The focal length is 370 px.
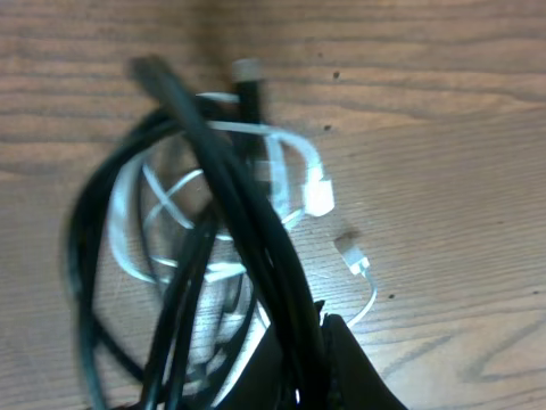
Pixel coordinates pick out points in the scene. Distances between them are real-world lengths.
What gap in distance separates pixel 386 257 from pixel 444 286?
59 mm

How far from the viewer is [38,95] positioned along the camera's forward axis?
235 millimetres

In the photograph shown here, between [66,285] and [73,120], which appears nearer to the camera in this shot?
[73,120]

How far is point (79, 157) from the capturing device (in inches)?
9.61

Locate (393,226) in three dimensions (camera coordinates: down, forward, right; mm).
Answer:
(16, 274, 92)

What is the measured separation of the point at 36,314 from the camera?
0.26 m

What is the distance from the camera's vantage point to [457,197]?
0.901 feet

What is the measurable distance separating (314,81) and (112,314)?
0.21 metres

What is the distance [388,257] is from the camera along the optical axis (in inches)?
10.99

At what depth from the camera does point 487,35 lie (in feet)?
0.82

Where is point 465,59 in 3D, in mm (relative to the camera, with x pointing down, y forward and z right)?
(-105, 254, 139)

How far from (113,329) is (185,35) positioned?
204mm

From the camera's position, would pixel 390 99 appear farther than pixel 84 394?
No

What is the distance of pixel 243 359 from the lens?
280 millimetres

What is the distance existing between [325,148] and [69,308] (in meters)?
0.21

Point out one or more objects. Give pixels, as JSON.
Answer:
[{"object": "black cable", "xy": [225, 194]}, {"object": "white cable", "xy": [312, 155]}]

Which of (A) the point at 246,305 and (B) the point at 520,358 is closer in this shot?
(A) the point at 246,305

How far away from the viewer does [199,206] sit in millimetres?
256
